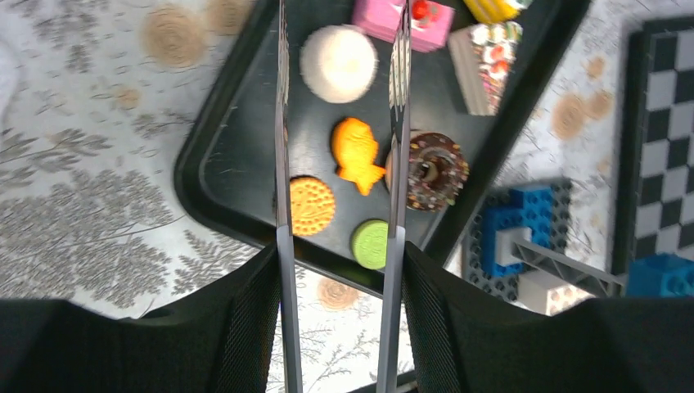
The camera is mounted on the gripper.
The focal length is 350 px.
Of the spot at 78,50 and the spot at 628,115, which is a longer way from the camera? the spot at 628,115
Which has the lower depth value, the spot at 311,198 or the spot at 554,237? the spot at 311,198
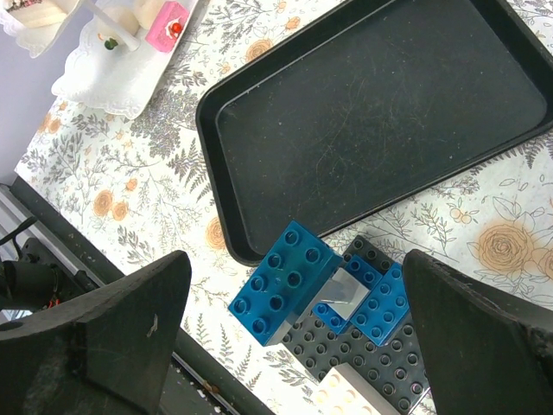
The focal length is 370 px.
Of the spot at 13,22 and the spot at 13,70, which is a longer way from the camera? the spot at 13,70
Which has the lower depth value, the spot at 91,368 or the spot at 475,111? the spot at 91,368
